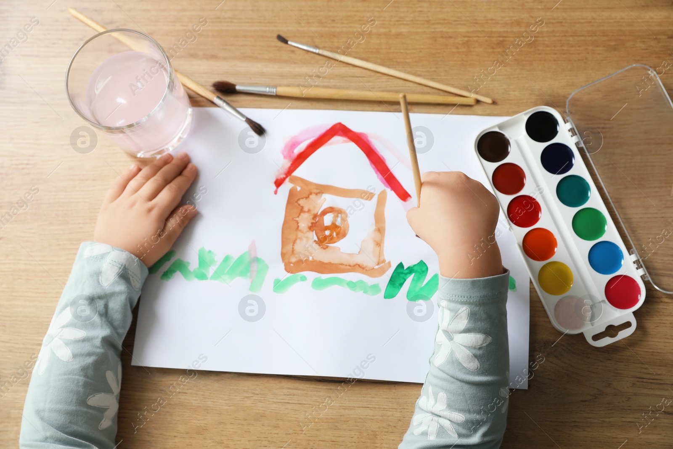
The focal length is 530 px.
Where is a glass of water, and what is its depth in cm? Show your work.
Position in the image: (128, 91)
Endpoints: (84, 43), (177, 145)
Span in pixels = √((177 − 84)² + (145 − 43)²) = 138 px
Physical span ≈ 10.4 cm
Depth = focal length × physical span / span in pixels = 530 × 10.4 / 138 = 39.9 cm
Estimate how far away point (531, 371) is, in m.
0.38
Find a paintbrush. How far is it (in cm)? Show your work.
Position in the image: (338, 93)
Endpoints: (213, 87), (475, 101)
Span in pixels = √((475 − 213)² + (101 − 87)²) = 262 px
Physical span ≈ 20.5 cm
Depth = focal length × physical span / span in pixels = 530 × 20.5 / 262 = 41.5 cm
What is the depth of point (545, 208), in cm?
39.7
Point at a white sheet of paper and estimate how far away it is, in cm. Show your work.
Position in the image: (305, 307)
Endpoints: (143, 290), (501, 218)
Span in pixels = √((501 − 143)² + (290 − 218)²) = 365 px
Physical span ≈ 27.4 cm
Depth = focal length × physical span / span in pixels = 530 × 27.4 / 365 = 39.8 cm
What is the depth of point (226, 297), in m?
0.39
